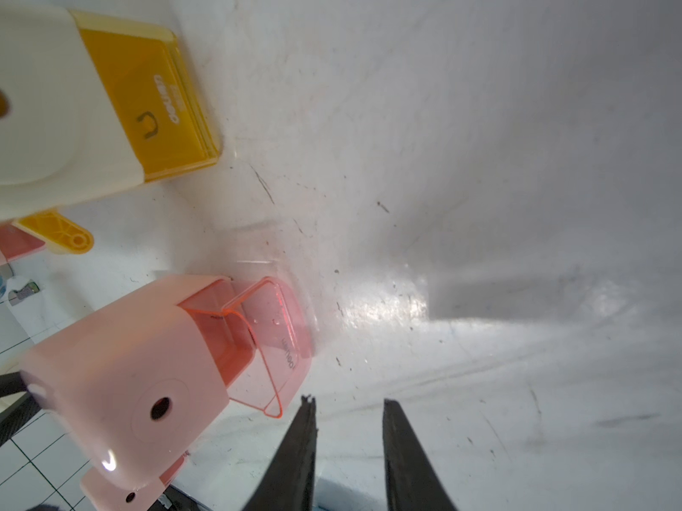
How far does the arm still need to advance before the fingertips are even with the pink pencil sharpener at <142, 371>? 0.016 m more.
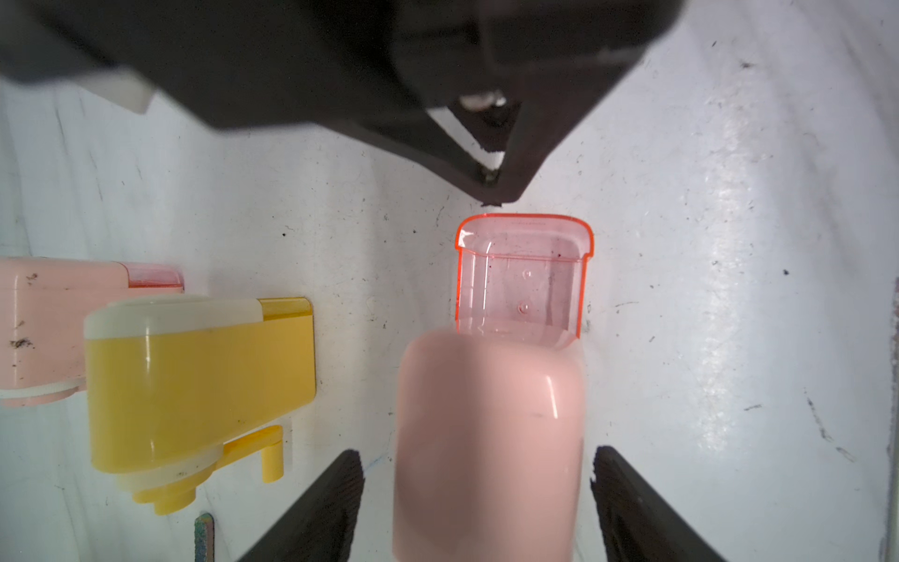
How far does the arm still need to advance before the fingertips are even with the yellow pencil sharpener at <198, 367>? 0.042 m more.
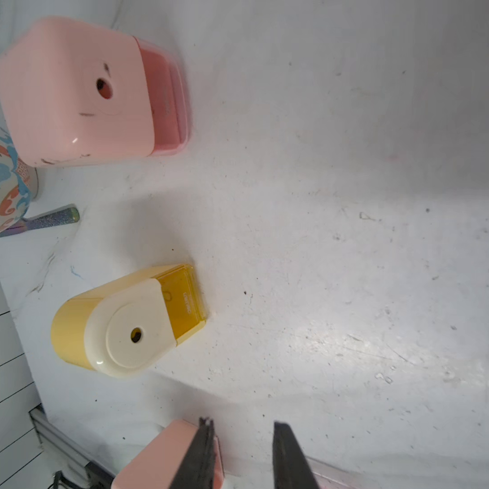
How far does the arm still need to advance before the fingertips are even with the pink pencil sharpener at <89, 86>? 0.094 m more.
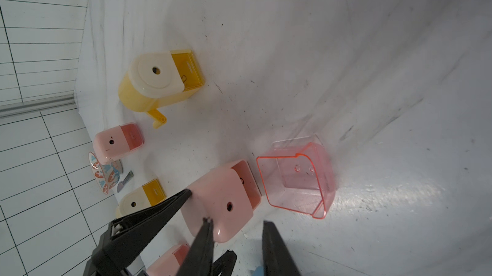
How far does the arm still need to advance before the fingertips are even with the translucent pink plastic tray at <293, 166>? 0.108 m more.
